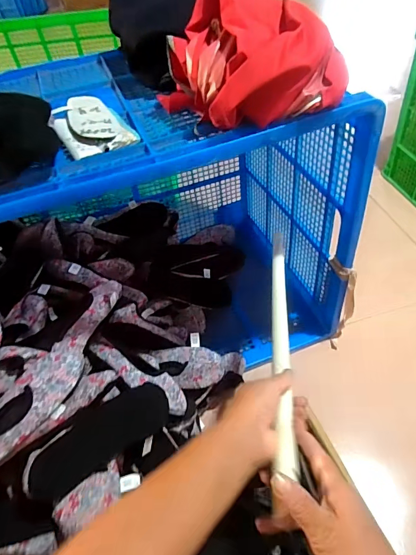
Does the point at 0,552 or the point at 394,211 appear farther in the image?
the point at 394,211

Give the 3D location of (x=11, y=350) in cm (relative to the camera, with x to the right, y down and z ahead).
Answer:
(-32.4, 12.1, 66.3)

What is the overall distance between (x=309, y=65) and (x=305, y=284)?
0.662m

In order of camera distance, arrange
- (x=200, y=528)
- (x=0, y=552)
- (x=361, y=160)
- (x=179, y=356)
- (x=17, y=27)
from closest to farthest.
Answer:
(x=200, y=528) → (x=0, y=552) → (x=361, y=160) → (x=179, y=356) → (x=17, y=27)

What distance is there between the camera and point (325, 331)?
1.062 m

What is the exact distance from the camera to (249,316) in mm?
1111

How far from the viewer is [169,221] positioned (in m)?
1.201

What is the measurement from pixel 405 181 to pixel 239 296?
0.821m

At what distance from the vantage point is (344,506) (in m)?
0.335

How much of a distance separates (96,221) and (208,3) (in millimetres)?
666

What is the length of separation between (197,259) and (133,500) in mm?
896

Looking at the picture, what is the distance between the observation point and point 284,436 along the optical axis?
417mm

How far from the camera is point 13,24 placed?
5.253ft

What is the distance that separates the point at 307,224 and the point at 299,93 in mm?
484

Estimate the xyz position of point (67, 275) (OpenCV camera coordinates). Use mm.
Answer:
(-329, -4, 933)

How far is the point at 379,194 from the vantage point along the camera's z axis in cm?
146.3

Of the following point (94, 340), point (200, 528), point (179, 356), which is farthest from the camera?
point (179, 356)

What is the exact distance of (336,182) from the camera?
2.583 feet

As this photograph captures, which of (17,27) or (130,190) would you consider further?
(17,27)

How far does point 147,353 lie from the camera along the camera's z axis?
2.931 ft

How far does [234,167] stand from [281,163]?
0.240 meters

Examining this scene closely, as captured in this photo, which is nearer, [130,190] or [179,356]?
[179,356]

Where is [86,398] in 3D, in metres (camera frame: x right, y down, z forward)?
(-0.175, 0.174, 0.577)
